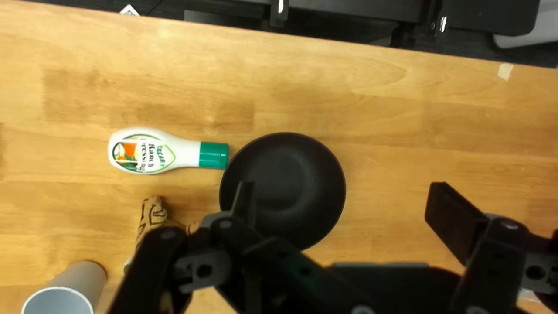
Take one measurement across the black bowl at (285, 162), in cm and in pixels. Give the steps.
Actual size ≈ 16.6 cm
Edges: (235, 155), (339, 216)
Size in pixels = √((339 - 235)² + (216 - 155)²) = 121 px
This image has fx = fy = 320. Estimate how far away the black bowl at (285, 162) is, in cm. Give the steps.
Depth = focal length · actual size / size in pixels = 320 · 16.6 / 121 = 43.9 cm
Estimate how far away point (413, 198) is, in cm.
52.6
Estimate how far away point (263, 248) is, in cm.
9.4
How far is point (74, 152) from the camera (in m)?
0.428
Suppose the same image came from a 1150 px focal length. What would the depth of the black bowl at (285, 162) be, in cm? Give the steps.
Depth = focal length · actual size / size in pixels = 1150 · 16.6 / 121 = 157.8 cm
